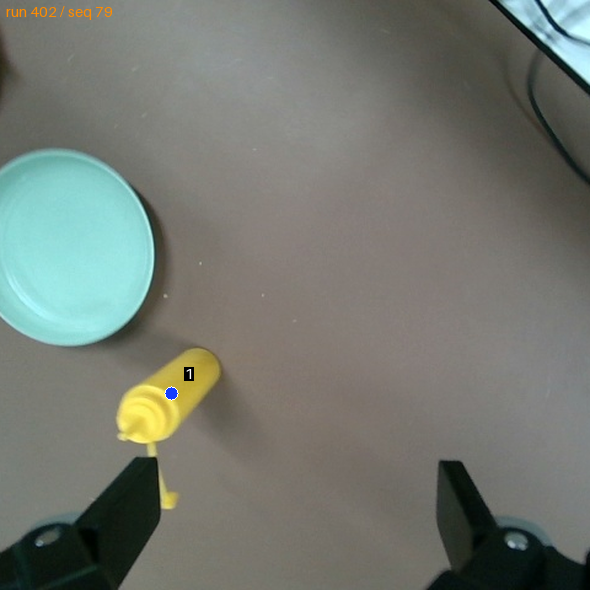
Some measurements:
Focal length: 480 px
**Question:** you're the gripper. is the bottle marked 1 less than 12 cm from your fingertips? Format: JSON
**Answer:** {"result": false}

